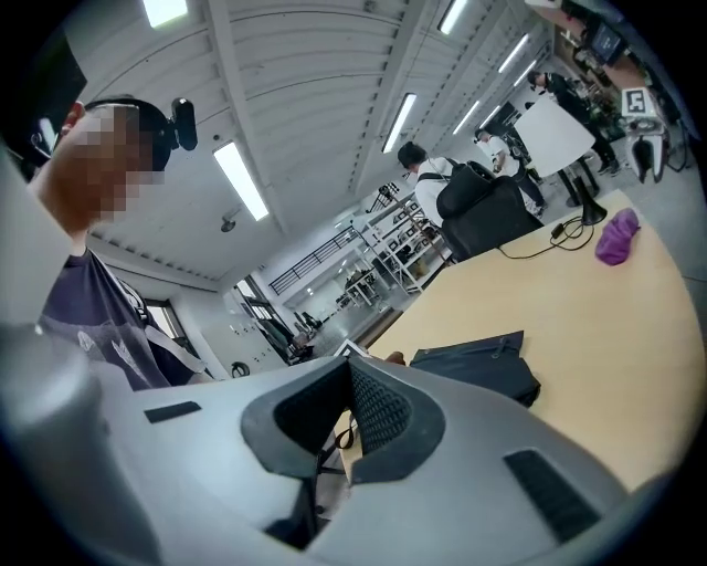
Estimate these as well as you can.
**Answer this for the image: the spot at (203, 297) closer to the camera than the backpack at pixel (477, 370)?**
no

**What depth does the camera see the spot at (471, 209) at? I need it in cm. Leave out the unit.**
74.9

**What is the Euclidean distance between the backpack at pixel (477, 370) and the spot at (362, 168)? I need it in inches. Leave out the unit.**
146.3

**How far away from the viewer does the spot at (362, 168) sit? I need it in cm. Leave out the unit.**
308.9

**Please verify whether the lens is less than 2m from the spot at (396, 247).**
no

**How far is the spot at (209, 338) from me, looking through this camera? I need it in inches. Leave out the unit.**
71.4

